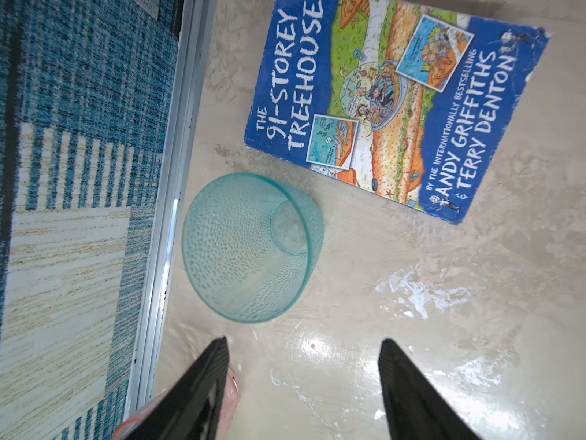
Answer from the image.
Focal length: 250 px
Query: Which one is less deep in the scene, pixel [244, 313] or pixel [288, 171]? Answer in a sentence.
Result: Between pixel [244, 313] and pixel [288, 171], the one closer to the camera is pixel [244, 313].
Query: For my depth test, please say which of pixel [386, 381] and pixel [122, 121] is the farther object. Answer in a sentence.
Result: As for pixel [386, 381] and pixel [122, 121], the farther away is pixel [122, 121].
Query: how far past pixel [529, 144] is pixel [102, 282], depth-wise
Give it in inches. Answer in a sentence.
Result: Seen from the camera, pixel [102, 282] lies further off than pixel [529, 144] by about 4.7 inches.
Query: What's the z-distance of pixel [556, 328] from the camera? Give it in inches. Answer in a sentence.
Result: Relative to the camera, pixel [556, 328] sits at a depth of 7.5 inches.
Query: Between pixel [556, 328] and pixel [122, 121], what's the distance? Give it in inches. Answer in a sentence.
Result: The Euclidean distance from pixel [556, 328] to pixel [122, 121] measures 17.8 inches.
